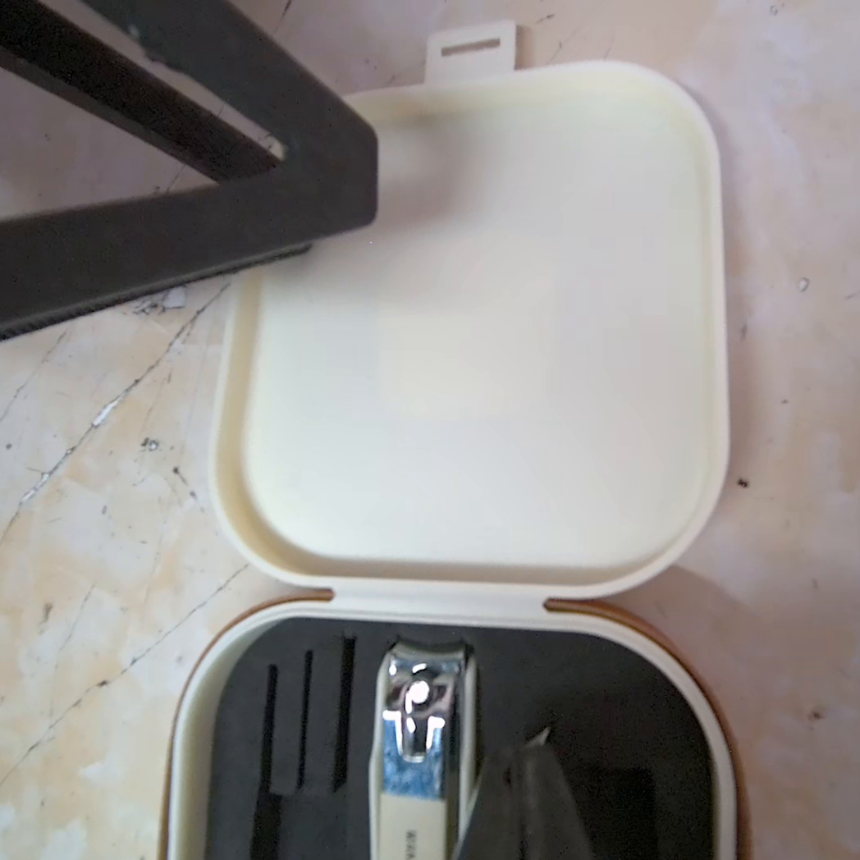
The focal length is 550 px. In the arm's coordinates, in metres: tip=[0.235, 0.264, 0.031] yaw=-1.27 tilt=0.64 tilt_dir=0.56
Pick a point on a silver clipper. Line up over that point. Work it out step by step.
Silver clipper: at (422, 768)
Where the gripper would land: (534, 758)
Gap right in the picture ≈ -0.019 m
Gap up in the picture ≈ 0.003 m
Picture right, in the arm's axes = (cos(yaw), sin(yaw)) = (cos(-1.27), sin(-1.27)) = (0.296, -0.955)
Picture up, in the arm's axes = (-sin(yaw), cos(yaw)) = (0.955, 0.296)
Move = gap right × picture right + gap up × picture up = -0.019 × (0.296, -0.955) + 0.003 × (0.955, 0.296) = (-0.003, 0.019) m
Goal = tip + move = (0.235, 0.264) + (-0.003, 0.019) = (0.232, 0.283) m
Length of the move = √((-0.003)² + 0.019²) = 0.019 m
Lined up before the move (within 0.02 m)? 0.019 < 0.02, so yes
